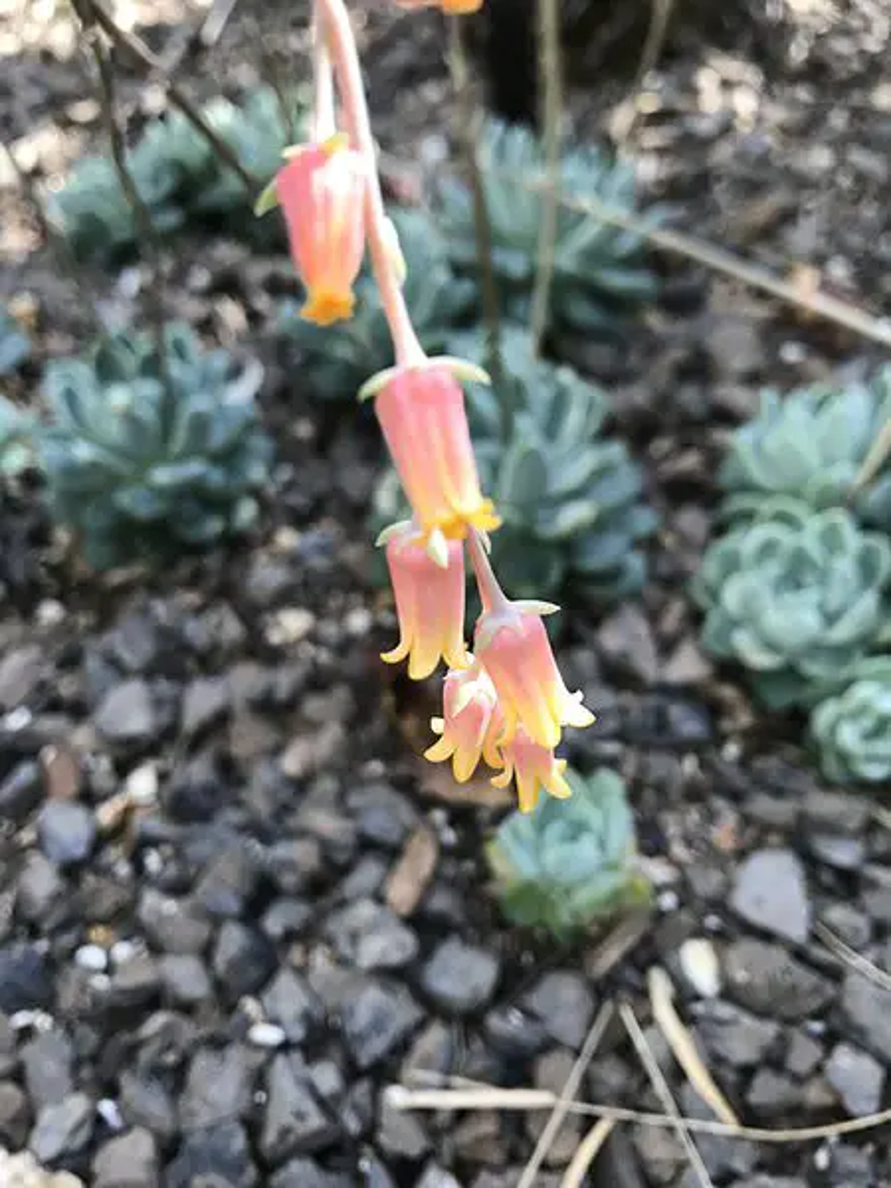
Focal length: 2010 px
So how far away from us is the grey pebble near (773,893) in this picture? Estimated at 0.449 meters.
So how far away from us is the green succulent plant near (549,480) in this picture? Estimated at 0.479 meters.
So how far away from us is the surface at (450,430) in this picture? Estimated at 0.303 meters.
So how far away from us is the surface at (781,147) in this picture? Estimated at 0.641 meters.
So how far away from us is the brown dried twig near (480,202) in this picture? Estimated at 0.440 meters.
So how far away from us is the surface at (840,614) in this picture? Estimated at 0.471 meters.
